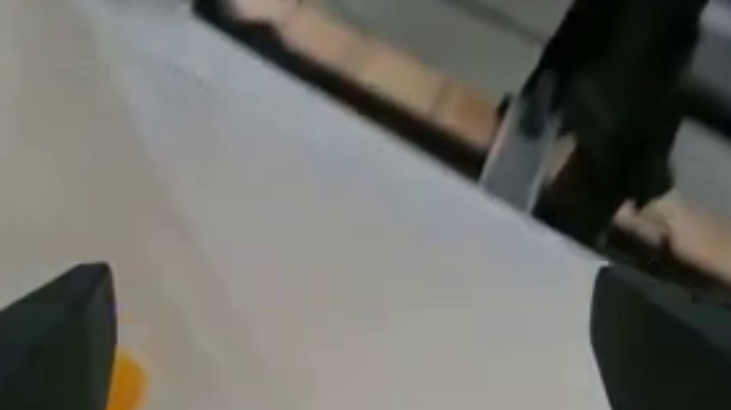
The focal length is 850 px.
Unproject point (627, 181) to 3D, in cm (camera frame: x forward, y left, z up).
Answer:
(66.7, -19.8, 1.9)

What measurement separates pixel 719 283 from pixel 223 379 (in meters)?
0.504

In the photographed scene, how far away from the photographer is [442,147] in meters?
0.775

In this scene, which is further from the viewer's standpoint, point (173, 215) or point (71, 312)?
point (173, 215)

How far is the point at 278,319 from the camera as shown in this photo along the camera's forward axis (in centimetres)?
45.2

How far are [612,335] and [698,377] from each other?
0.019 metres

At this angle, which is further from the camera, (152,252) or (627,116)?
(627,116)

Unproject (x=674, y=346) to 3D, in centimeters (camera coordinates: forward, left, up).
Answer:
(9.2, -3.2, -1.4)

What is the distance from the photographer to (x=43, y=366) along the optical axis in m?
0.079

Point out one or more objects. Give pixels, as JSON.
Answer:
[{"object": "orange box", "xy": [116, 403]}]

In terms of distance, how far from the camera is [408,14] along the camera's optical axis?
8.792 ft

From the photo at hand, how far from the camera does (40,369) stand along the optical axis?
0.256ft

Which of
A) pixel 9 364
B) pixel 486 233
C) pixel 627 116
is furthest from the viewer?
pixel 627 116

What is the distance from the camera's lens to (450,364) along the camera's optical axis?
0.431m

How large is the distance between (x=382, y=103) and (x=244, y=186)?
0.382 m

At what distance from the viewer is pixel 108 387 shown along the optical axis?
101 millimetres

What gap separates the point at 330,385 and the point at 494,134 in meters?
0.421

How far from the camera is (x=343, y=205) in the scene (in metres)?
0.409
